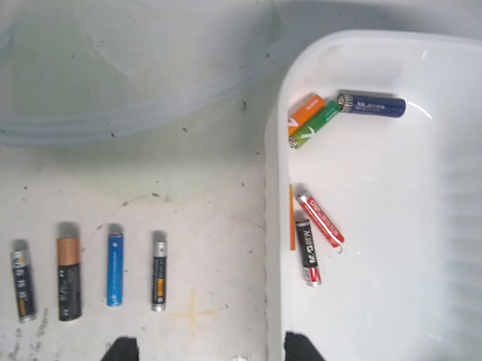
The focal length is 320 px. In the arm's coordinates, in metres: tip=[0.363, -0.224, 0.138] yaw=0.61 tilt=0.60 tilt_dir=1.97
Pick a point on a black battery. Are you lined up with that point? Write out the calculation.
Black battery: at (308, 250)
Going straight down, the gripper lands at: (187, 252)
Gap right in the image ≈ 0.083 m
Gap up in the image ≈ 0.002 m
Image right, in the arm's axes = (cos(yaw), sin(yaw)) = (cos(0.61), sin(0.61)) = (0.820, 0.573)
Image up, in the arm's axes = (-sin(yaw), cos(yaw)) = (-0.573, 0.820)
Move = gap right * image right + gap up * image up = 0.083 * (0.820, 0.573) + 0.002 * (-0.573, 0.820) = (0.067, 0.049) m
Goal = tip + move = (0.363, -0.224) + (0.067, 0.049) = (0.430, -0.175) m
Distance to move = sqrt(0.067^2 + 0.049^2) = 0.083 m
Lined up (within 0.02 m)? 0.083 >= 0.02, so no
